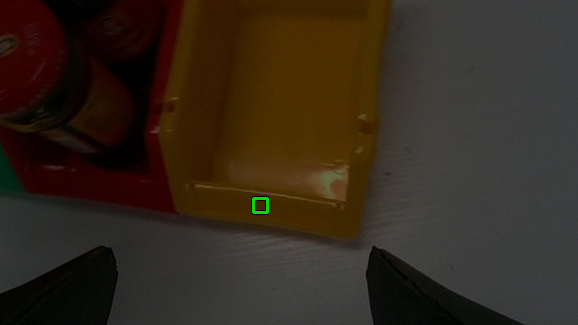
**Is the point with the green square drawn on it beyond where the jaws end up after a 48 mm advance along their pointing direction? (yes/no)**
yes

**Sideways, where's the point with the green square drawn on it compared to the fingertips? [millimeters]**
Close to 6 mm right.

